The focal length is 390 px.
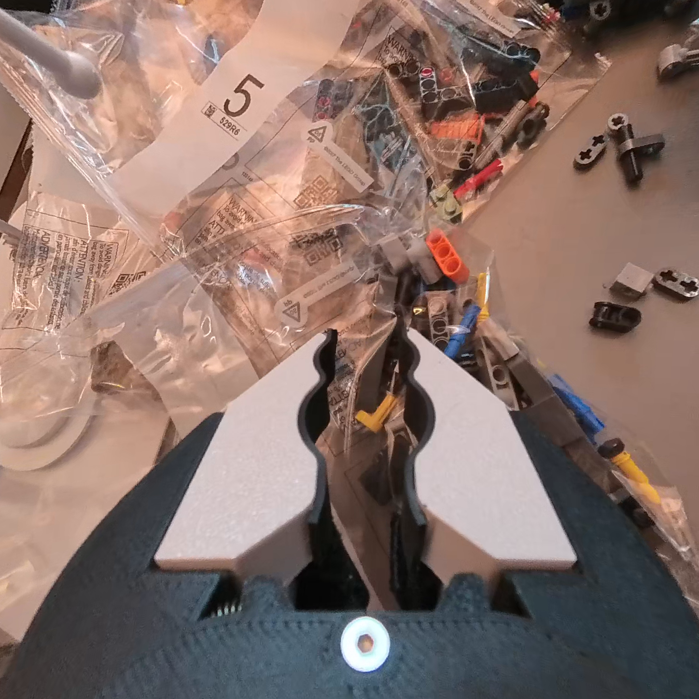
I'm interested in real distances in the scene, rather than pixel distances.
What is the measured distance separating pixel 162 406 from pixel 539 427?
0.168 m

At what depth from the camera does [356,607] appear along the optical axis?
0.139 meters

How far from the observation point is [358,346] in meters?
0.157

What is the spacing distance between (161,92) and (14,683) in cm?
23.3

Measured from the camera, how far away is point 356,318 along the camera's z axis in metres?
0.158

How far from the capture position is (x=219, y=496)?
7.2 centimetres

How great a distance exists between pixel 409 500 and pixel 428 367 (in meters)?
0.047

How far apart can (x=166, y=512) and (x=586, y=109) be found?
21.1 centimetres

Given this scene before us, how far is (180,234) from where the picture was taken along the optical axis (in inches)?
6.96

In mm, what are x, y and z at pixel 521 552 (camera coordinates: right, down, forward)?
(28, 33, 60)

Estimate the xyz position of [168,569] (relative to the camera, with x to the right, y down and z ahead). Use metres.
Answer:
(-0.028, 0.035, 0.061)

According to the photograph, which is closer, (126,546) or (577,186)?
(126,546)

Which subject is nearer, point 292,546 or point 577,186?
point 292,546

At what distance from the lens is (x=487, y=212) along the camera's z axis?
17.0 centimetres

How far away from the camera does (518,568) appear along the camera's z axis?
5.8cm

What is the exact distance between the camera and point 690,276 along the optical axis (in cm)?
13.9

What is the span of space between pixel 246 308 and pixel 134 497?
10.2 centimetres

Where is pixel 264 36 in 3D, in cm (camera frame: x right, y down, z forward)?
(-3.7, -14.0, 18.8)

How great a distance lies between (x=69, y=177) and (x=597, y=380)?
0.851ft

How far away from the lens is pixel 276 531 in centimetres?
6.5
